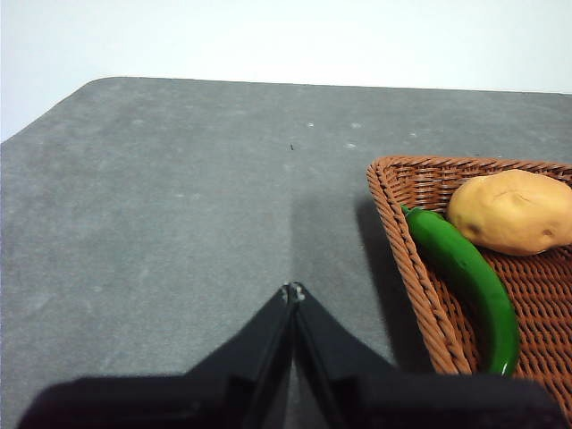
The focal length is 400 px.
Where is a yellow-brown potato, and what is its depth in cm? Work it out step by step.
Position in the image: (513, 212)
Endpoints: (509, 170), (509, 254)
Apparent span = 254 - 170 = 84 px
True span ≈ 6.5 cm
Distance from the camera = focal length × true span / apparent span = 400 × 6.5 / 84 = 31.0 cm
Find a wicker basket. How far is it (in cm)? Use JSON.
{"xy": [537, 281], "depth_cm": 30.3}
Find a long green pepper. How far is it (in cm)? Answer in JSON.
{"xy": [453, 256], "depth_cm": 28.3}
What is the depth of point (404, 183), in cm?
35.7
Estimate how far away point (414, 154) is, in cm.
51.6
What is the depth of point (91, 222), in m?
0.359
